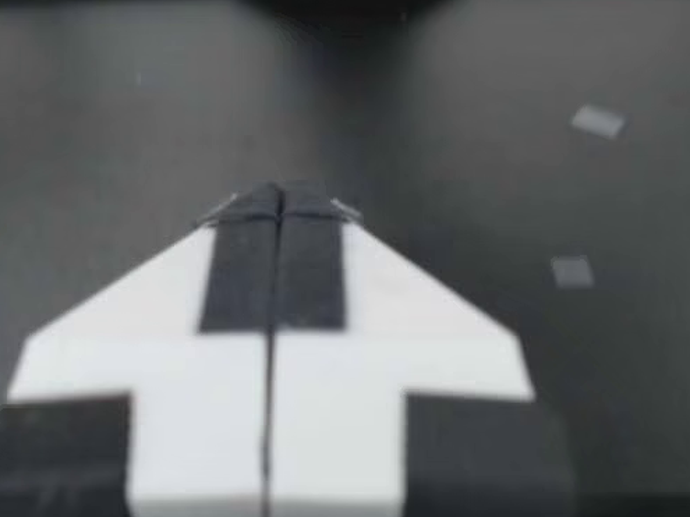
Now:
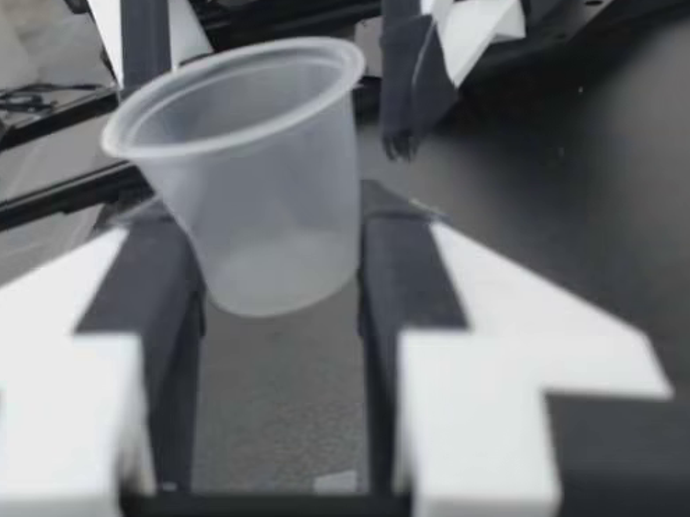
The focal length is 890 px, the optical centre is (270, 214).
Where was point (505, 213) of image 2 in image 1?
[328, 102]
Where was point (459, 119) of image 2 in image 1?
[304, 14]
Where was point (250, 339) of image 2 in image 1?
[105, 155]
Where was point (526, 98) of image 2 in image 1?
[361, 11]
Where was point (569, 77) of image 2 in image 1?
[398, 4]
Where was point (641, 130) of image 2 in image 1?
[442, 63]
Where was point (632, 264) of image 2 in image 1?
[413, 162]
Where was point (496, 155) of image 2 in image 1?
[330, 53]
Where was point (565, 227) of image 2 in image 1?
[371, 124]
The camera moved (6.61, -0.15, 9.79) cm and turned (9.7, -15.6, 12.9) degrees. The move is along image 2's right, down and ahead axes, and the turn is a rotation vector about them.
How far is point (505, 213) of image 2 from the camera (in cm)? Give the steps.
Match in image 1: (328, 102)
Lens distortion: small
Without the rotation = (328, 102) rotated by (-9.7, 15.6, -12.9) degrees = (568, 212)
Shift in x = 568 - 505 = 63 px
Pixels from centre = 568 - 270 = 298 px
Depth = (focal length * move right - pixels from centre * move ahead) / shift = (890 * 6.61 - 298 * 9.79) / 63 = (5882.9 - 2917.42) / 63 = 2965.48 / 63 = 47.1 cm
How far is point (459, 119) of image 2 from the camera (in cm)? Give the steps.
Match in image 1: (304, 14)
Lens distortion: small
Without the rotation = (304, 14) rotated by (-9.7, 15.6, -12.9) degrees = (520, 132)
Shift in x = 520 - 459 = 61 px
Pixels from centre = 520 - 270 = 250 px
Depth = (focal length * move right - pixels from centre * move ahead) / shift = (890 * 6.61 - 250 * 9.79) / 61 = (5882.9 - 2447.5) / 61 = 3435.4 / 61 = 56.3 cm
